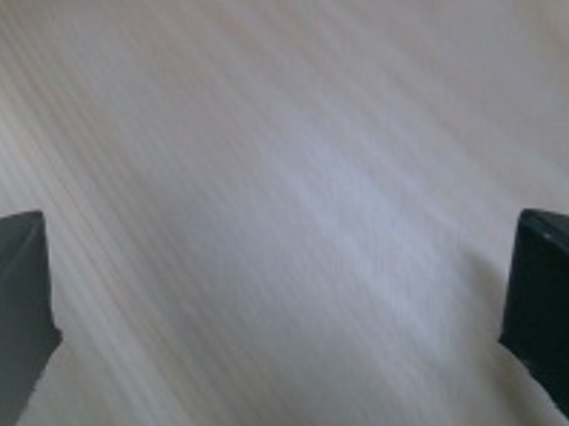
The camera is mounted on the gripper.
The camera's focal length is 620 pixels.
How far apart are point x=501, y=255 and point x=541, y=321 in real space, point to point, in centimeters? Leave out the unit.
3.2
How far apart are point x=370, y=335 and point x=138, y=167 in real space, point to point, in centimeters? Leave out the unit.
5.7
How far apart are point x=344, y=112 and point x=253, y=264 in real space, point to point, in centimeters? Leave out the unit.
3.6
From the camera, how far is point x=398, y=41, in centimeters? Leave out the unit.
13.3
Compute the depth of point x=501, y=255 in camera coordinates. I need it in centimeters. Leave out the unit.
12.0
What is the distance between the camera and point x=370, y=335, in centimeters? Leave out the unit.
11.6
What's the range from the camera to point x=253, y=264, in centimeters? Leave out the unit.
12.1
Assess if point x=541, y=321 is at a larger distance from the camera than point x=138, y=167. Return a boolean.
False
